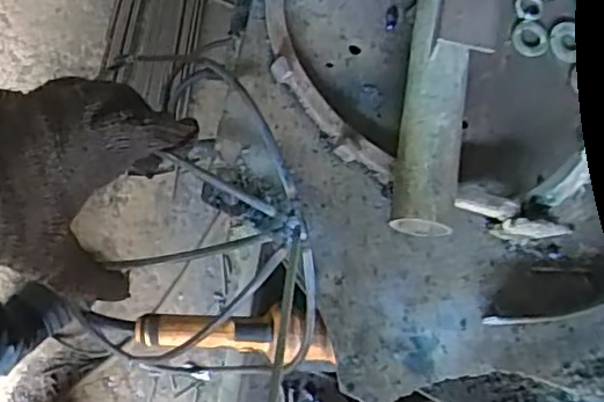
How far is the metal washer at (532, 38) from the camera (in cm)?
42.6
